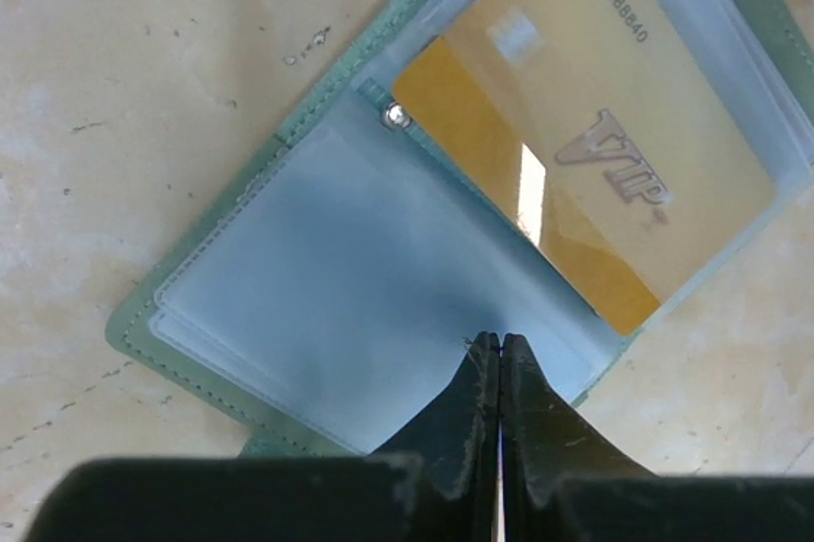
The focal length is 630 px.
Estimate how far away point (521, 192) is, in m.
0.14
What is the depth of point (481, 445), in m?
0.09
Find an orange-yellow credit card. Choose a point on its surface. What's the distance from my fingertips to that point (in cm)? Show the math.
Where the fingertips would meet: pixel (501, 350), depth ≈ 14.9 cm
Orange-yellow credit card: pixel (557, 93), depth ≈ 13.5 cm
Forward = object depth − fingertip depth = 13.5 − 14.9 = -1.4 cm
Right of the fingertips ≈ 1.2 cm
Down from the fingertips ≈ -5.7 cm
Distance = √(forward² + right² + down²) = √((-1.4)² + 1.2² + (-5.7)²) = 6.0 cm
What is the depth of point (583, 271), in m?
0.15
